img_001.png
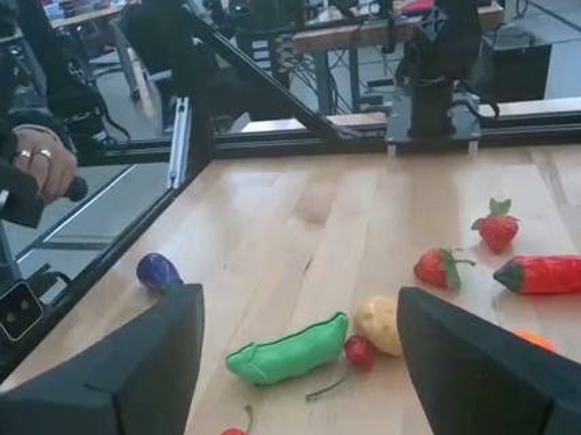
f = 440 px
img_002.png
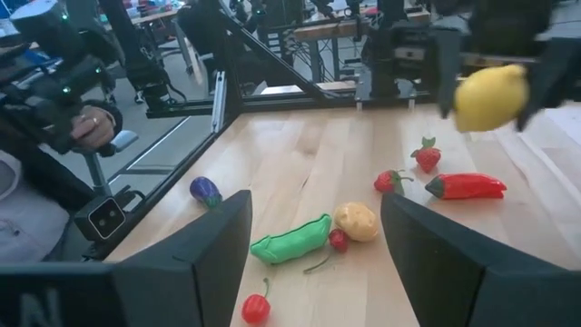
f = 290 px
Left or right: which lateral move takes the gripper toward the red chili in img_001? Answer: right
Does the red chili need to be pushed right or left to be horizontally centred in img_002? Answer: left
